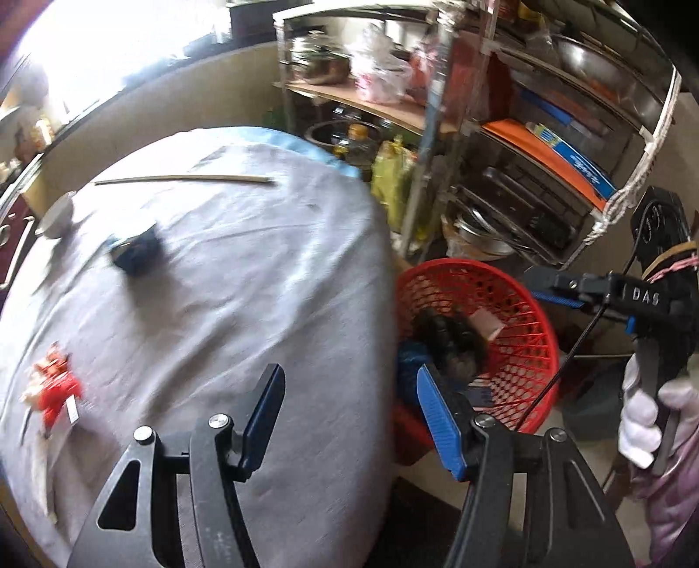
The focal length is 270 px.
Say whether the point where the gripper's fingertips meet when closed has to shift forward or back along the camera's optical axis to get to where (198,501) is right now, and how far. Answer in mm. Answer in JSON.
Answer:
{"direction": "back", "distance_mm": 87}

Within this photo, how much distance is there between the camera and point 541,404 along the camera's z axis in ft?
0.760

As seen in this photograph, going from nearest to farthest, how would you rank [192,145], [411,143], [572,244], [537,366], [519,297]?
[537,366], [519,297], [192,145], [572,244], [411,143]

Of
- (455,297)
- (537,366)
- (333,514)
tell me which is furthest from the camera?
(455,297)

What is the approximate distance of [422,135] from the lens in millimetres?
459

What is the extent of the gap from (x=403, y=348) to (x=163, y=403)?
0.281m

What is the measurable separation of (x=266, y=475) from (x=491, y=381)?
0.320 meters

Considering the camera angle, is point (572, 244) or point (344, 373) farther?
point (572, 244)

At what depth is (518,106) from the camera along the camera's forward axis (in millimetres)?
449

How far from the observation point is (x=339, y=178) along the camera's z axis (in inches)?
11.38

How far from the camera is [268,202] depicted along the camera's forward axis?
29.6cm

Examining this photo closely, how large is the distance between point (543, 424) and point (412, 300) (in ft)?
2.690

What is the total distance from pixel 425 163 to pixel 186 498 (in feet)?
2.125

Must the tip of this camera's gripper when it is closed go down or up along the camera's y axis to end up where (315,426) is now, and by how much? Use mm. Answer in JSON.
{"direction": "down", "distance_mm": 55}

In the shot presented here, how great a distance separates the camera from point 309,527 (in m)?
0.136

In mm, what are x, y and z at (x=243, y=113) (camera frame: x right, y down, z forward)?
(-589, -1043, 1146)

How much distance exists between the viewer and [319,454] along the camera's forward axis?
0.542 feet

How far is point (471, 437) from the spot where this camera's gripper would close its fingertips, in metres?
0.072

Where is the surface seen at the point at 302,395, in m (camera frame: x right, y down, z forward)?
(-0.034, 0.070, 0.186)

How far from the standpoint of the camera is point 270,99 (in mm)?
1166

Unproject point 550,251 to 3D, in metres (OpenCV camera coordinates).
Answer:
(0.423, -0.102, 0.439)

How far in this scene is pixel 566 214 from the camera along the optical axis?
59.4cm

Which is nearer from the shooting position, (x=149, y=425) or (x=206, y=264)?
(x=149, y=425)

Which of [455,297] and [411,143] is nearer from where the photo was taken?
[455,297]

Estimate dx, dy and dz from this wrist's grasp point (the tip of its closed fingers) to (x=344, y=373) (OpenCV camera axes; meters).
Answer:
(-0.003, 0.020, 0.063)

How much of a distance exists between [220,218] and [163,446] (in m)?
0.281

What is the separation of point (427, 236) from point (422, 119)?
0.321 meters
